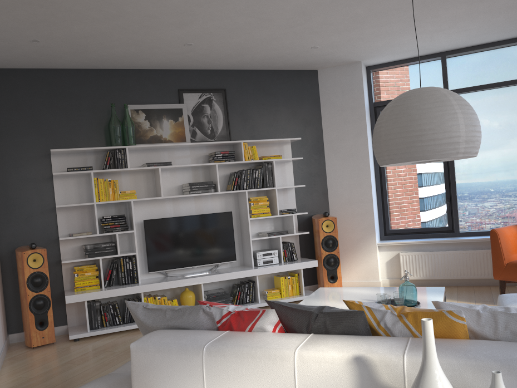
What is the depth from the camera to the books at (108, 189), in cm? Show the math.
Edges: (108, 178), (107, 201)
Actual size across the view ~ 25.4 cm
Size in the image = sqrt((108 - 107)**2 + (201 - 178)**2) = 23 px
Focal length ~ 490 px
Depth = focal length * actual size / size in the image = 490 * 25.4 / 23 = 541.1 cm
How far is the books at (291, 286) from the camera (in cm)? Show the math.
Edges: (291, 276), (291, 296)
Actual size across the view ~ 25.3 cm
Size in the image = 296 - 276 = 20 px
Depth = focal length * actual size / size in the image = 490 * 25.3 / 20 = 619.9 cm
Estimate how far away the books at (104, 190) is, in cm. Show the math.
Edges: (104, 178), (105, 201)
Actual size across the view ~ 25.7 cm
Size in the image = sqrt((105 - 104)**2 + (201 - 178)**2) = 23 px
Depth = focal length * actual size / size in the image = 490 * 25.7 / 23 = 547.5 cm
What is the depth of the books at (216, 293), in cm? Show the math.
Edges: (204, 293), (229, 292)
Actual size across the view ~ 30.9 cm
Size in the image = sqrt((229 - 204)**2 + (293 - 292)**2) = 25 px
Depth = focal length * actual size / size in the image = 490 * 30.9 / 25 = 605.6 cm
